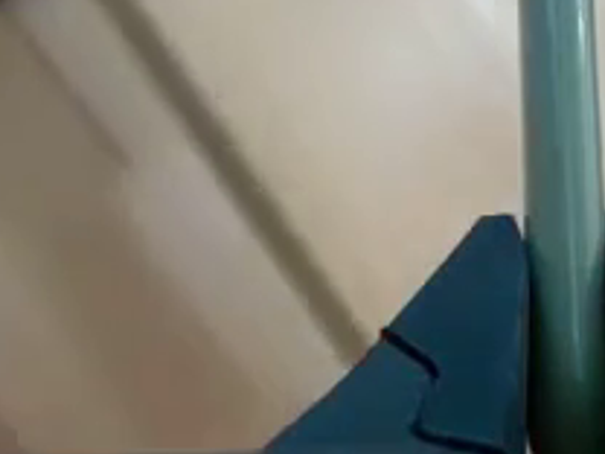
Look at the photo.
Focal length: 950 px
Q1. How much distance lies between the point at (126, 260) and the point at (370, 50), point to point?
A) 31 cm B) 3 cm C) 15 cm D) 7 cm
A1. C

Q2. between the point at (126, 260) and the point at (429, 97) which is further from camera
A) the point at (429, 97) B) the point at (126, 260)
A2. B

Q3. what is distance of the point at (330, 190) to the camera
A) 46 cm B) 22 cm
A3. B

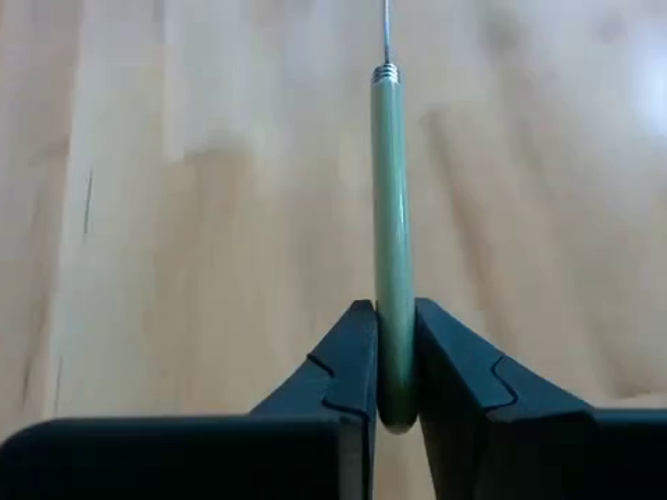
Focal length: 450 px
Q4. How much distance lies between the point at (532, 211) and the point at (442, 229), point to point?
A) 3 cm B) 4 cm C) 13 cm D) 8 cm
A4. B

Q5. between the point at (532, 211) and the point at (335, 365) which is further from camera
A) the point at (532, 211) B) the point at (335, 365)
A5. A

Q6. what is distance of the point at (564, 209) to the camera
A) 13 cm B) 53 cm C) 33 cm D) 21 cm
A6. D

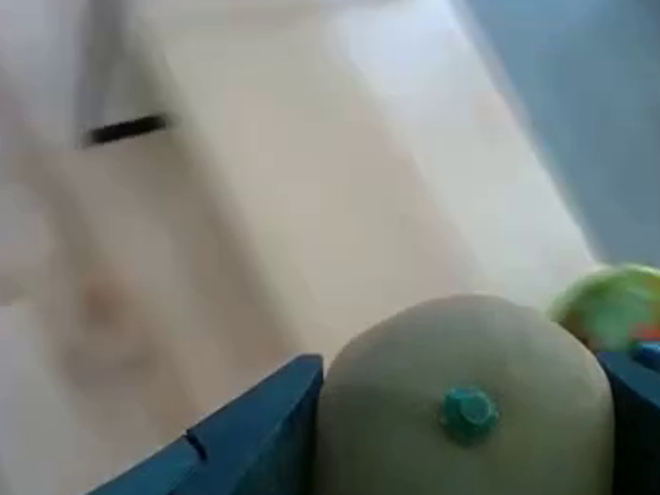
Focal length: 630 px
Q7. How much distance lies between the point at (181, 343) and the point at (460, 170), point to point?
A) 11 cm B) 38 cm C) 20 cm
A7. C

Q8. between the point at (35, 2) and the point at (474, 264) which is further from camera
A) the point at (474, 264) B) the point at (35, 2)
A8. B

Q9. what is distance of the point at (129, 353) to the camera
A) 4 cm B) 8 cm C) 18 cm D) 39 cm
A9. D

